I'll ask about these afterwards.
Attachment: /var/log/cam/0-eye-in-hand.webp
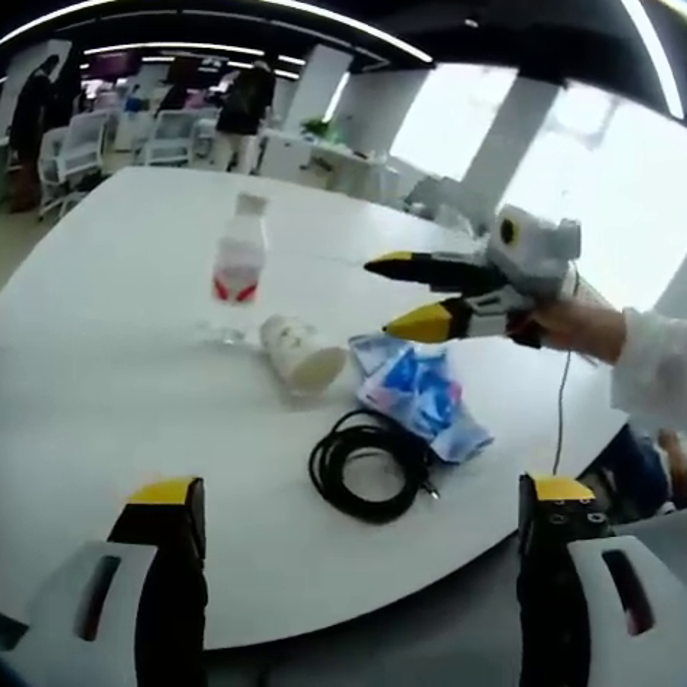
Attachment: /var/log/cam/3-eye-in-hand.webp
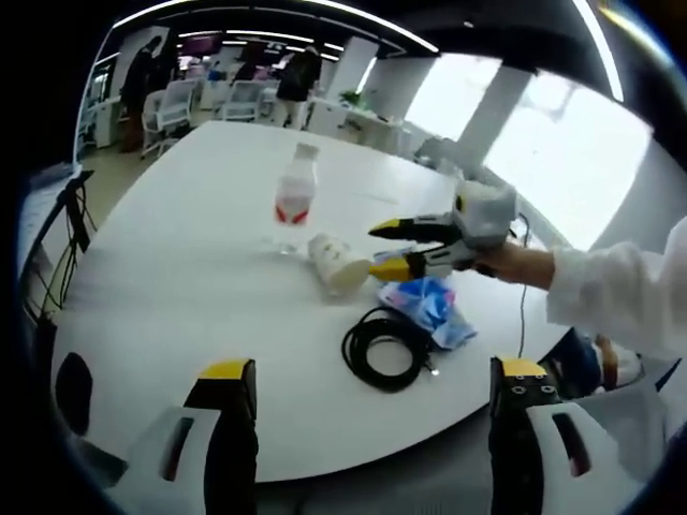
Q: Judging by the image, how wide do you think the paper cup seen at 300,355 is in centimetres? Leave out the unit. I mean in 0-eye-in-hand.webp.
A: 6.3
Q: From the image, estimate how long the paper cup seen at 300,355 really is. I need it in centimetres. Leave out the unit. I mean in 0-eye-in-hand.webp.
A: 9.5
